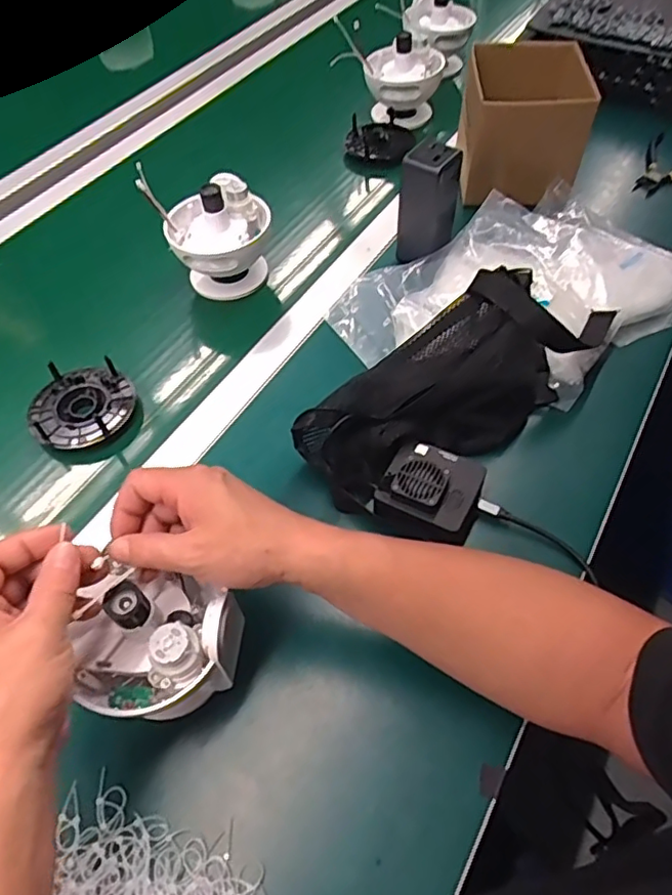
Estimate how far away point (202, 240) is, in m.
0.63
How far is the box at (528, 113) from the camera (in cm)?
73.3
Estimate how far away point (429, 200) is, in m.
0.64
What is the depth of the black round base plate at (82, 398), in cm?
60.2
